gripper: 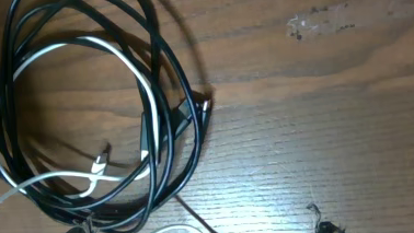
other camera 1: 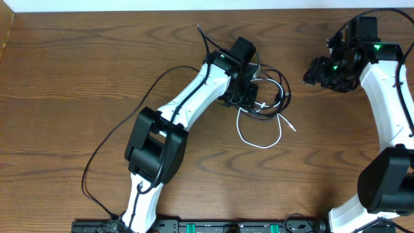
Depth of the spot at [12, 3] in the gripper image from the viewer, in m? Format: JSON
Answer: {"estimate_m": 0.254}
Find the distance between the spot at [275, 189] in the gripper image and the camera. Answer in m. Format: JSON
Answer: {"estimate_m": 0.239}
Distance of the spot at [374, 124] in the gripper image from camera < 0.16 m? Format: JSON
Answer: {"estimate": false}
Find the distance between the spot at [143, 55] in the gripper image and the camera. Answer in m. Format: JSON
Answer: {"estimate_m": 0.245}
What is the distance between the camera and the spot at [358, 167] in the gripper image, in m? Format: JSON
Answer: {"estimate_m": 0.223}
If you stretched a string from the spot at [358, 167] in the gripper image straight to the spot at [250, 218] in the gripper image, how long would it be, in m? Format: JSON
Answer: {"estimate_m": 0.079}
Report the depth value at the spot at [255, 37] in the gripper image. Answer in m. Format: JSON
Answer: {"estimate_m": 0.225}
